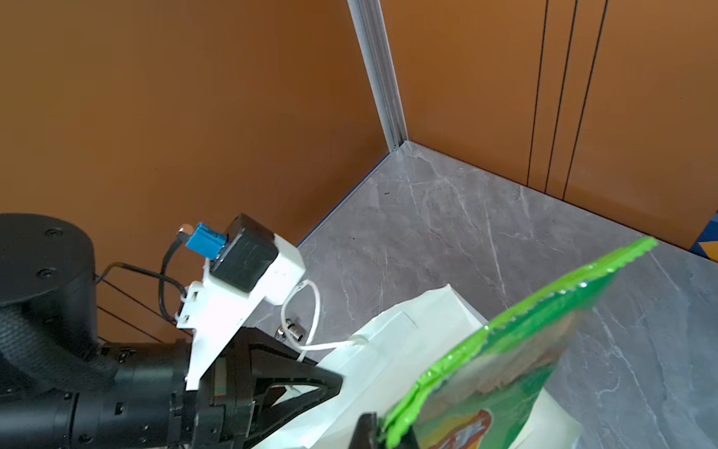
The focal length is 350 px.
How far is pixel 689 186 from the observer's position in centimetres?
46.7

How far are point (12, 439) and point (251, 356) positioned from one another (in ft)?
0.369

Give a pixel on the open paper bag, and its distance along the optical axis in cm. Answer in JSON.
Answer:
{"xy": [382, 340], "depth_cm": 26.7}

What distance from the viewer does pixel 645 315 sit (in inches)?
18.65

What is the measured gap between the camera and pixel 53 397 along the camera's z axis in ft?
0.616

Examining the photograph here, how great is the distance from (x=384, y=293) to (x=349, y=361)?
364 millimetres

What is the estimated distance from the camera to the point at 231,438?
198 millimetres

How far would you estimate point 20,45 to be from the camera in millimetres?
416

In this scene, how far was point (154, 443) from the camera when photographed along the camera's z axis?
206 mm

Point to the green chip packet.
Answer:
[488, 397]

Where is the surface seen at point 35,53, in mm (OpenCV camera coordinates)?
(-365, -182, 426)

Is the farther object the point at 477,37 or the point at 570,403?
the point at 477,37

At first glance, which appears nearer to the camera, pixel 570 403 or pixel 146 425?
pixel 146 425

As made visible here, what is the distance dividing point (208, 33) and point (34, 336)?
0.490 meters

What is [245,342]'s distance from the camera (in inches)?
9.45

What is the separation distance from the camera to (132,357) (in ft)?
0.705

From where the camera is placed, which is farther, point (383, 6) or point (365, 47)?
point (365, 47)

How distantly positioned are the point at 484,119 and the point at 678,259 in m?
0.383

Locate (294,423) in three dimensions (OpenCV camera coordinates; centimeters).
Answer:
(-4.9, 14.6, 27.4)
